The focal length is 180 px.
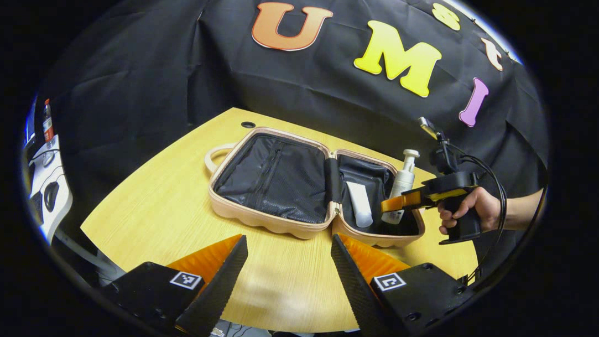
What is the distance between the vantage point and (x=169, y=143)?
0.679m

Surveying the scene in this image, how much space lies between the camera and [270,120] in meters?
0.688

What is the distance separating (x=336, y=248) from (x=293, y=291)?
0.166 meters

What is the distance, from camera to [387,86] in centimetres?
56.2

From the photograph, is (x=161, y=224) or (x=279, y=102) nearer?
(x=161, y=224)

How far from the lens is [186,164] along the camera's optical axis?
35.4cm

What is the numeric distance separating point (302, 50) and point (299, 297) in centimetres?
80.2

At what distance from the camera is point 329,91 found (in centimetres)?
61.8

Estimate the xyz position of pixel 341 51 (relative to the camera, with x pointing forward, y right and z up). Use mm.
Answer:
(514, 162, 497)

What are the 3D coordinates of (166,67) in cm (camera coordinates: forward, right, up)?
(45.5, -54.3, 46.9)

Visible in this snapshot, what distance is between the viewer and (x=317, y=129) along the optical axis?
0.726m

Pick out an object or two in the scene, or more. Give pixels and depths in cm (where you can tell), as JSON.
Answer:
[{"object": "beige suitcase", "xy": [269, 219], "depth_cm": 26.5}, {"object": "wooden table", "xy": [163, 207], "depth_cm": 25.0}, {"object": "suitcase handle", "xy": [215, 157]}, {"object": "white pump bottle", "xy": [403, 182], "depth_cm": 31.8}, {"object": "white tube", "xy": [359, 203], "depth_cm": 38.3}]

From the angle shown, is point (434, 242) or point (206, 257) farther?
point (434, 242)

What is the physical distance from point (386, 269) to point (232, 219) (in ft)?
0.895

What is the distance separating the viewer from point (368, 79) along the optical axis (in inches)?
22.11

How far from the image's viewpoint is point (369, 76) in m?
0.554

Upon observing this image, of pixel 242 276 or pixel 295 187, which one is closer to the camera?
pixel 242 276

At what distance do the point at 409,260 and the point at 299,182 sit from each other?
330mm
